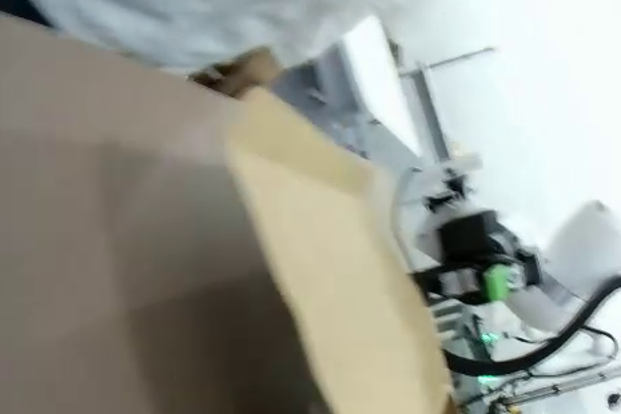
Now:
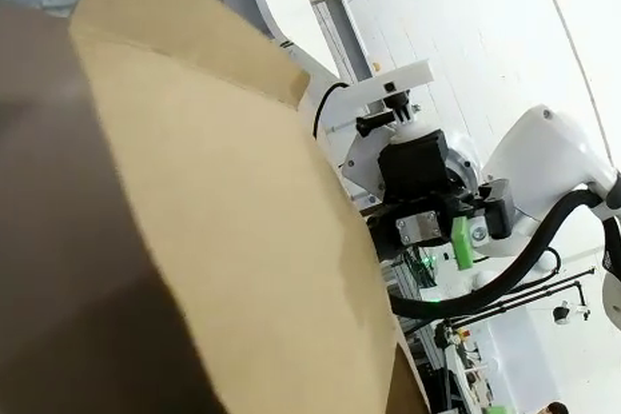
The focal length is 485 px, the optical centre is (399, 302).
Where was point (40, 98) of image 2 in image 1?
[188, 153]
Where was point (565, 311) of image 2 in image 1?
[619, 398]
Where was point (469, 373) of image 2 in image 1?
out of view
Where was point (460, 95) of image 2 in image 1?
[533, 177]
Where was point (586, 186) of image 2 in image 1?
out of view
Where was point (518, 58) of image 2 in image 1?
[591, 143]
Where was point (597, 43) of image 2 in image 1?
out of view
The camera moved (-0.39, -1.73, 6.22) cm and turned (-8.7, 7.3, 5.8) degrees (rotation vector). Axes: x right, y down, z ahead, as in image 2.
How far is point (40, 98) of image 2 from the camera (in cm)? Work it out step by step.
Same point in image 1: (188, 153)
Lens distortion: too large to triangulate
Estimated depth: about 15.8 cm
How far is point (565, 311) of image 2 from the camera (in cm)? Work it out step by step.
Same point in image 1: (619, 398)
Lens distortion: too large to triangulate
Estimated depth: about 279.9 cm
